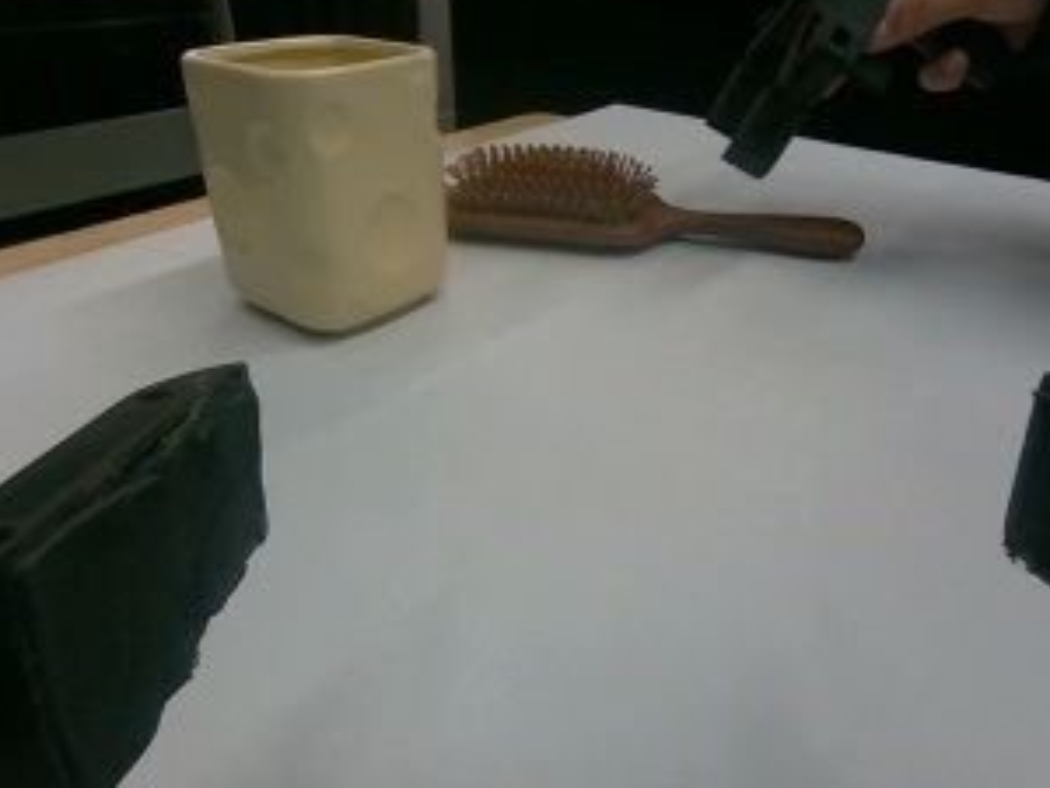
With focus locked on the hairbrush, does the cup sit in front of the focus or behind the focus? in front of the focus
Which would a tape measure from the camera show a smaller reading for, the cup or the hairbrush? the cup
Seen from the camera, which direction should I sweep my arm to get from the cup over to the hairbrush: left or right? right
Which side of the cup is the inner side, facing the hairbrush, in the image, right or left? right
